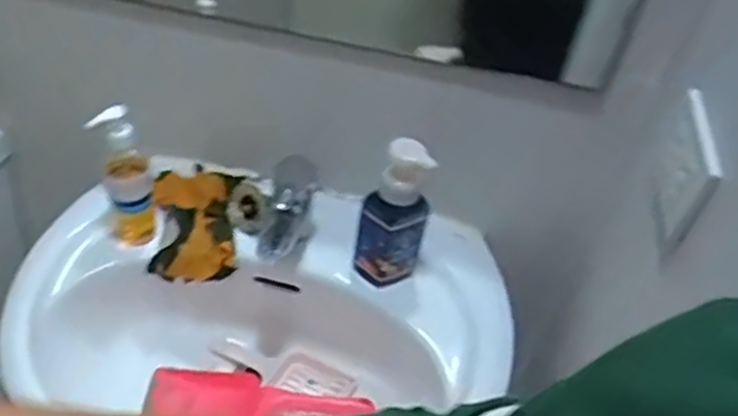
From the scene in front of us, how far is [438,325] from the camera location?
847mm

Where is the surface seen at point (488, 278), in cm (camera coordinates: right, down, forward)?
(14.5, 8.7, 91.6)

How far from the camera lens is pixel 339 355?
0.893 meters

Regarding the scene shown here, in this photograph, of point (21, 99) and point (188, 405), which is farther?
point (21, 99)

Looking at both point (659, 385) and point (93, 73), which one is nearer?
point (659, 385)

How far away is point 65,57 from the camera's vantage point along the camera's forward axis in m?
1.005

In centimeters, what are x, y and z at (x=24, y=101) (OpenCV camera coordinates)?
(-49.2, -15.2, 102.5)

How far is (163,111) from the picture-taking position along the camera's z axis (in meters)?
1.071

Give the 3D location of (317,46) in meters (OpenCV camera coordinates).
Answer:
(-0.061, -0.189, 0.877)

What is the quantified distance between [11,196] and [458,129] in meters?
0.660

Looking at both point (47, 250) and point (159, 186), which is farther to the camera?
point (159, 186)

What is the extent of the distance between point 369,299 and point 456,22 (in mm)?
1146

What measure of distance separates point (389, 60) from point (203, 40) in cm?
27.2

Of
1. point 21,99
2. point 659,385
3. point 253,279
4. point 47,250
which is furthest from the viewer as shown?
point 21,99

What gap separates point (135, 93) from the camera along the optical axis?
3.464 feet

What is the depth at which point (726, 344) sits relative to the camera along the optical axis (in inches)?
7.88

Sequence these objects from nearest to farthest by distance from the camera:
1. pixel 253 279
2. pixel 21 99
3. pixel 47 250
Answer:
pixel 47 250
pixel 253 279
pixel 21 99

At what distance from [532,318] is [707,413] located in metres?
0.807

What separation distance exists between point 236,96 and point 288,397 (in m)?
0.421

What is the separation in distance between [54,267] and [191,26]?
13.98 inches

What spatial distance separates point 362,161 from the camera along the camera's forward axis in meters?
1.026

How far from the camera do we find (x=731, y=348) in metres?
0.198

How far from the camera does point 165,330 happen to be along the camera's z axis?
0.893 meters
